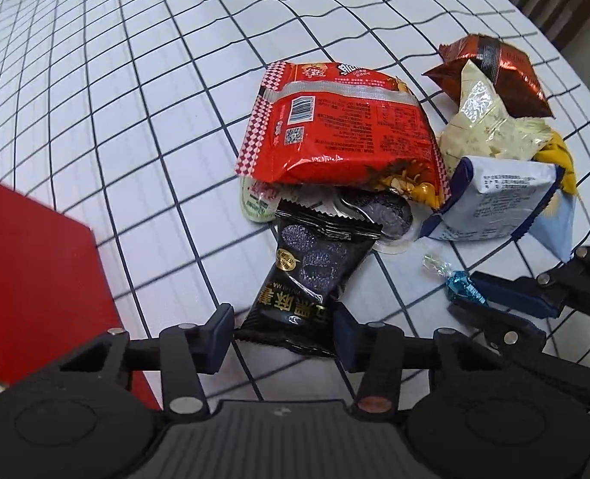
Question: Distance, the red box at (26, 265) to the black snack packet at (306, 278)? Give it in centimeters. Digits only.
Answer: 13

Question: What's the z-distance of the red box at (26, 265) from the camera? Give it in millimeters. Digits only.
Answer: 106

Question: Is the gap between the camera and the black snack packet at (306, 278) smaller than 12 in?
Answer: yes

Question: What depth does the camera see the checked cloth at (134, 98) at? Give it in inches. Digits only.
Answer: 8

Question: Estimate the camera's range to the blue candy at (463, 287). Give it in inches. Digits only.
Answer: 6

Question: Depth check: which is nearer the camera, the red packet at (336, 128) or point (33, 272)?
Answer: point (33, 272)

